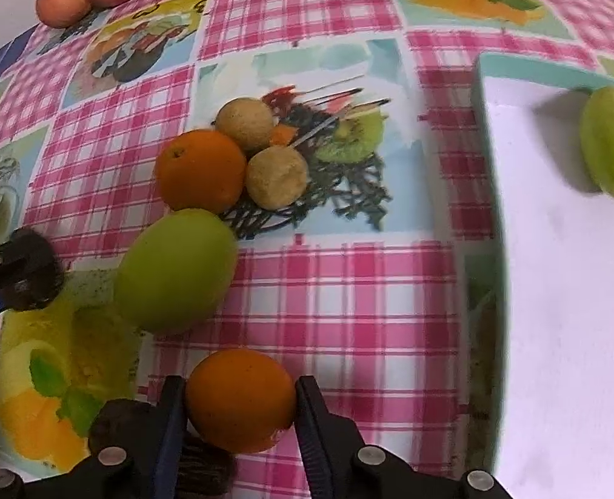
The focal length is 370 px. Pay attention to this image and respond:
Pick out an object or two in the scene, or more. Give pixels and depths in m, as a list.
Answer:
- round green fruit (174, 269): 0.117 m
- orange (241, 400): 0.097 m
- tabletop (360, 299): 0.136 m

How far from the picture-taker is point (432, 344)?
12.6 centimetres

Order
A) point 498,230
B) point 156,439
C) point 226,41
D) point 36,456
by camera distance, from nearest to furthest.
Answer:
point 156,439 < point 498,230 < point 36,456 < point 226,41

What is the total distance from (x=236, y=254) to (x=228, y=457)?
2.86 inches

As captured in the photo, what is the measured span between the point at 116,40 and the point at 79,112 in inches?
3.17

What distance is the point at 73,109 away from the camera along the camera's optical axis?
220 millimetres

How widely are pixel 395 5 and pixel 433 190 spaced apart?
0.429 feet

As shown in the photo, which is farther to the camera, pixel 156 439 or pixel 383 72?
pixel 383 72

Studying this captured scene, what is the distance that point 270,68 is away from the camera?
188 millimetres

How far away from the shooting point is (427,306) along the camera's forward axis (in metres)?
0.131

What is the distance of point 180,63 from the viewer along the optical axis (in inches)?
8.10

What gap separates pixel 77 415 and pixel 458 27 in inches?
11.23

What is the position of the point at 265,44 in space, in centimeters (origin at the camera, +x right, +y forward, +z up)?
(-1.9, 19.5, 12.1)

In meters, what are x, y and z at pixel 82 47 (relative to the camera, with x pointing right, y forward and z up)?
(-0.191, 0.258, 0.194)

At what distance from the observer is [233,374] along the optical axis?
0.100 m

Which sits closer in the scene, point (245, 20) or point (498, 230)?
point (498, 230)

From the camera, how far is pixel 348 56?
18.0 cm

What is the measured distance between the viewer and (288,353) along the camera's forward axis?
0.437ft
